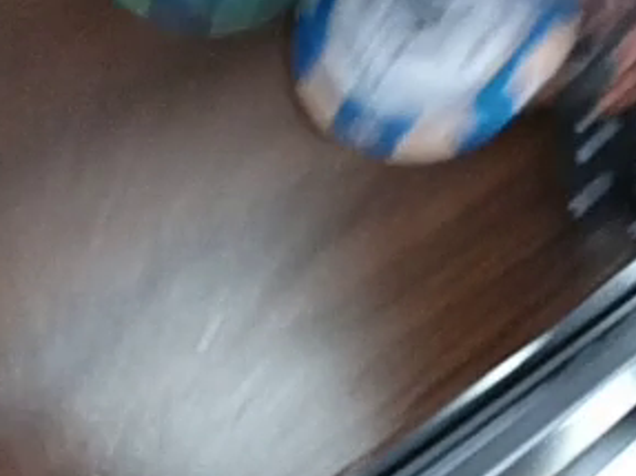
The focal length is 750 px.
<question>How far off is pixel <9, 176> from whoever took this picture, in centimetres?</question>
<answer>~9.6 cm</answer>
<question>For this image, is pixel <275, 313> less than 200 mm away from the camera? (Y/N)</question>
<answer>Y</answer>
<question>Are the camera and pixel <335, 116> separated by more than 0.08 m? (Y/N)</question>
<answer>Y</answer>
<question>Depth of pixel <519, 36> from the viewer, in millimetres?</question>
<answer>~105 mm</answer>
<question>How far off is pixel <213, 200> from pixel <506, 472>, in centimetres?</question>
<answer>~7.5 cm</answer>
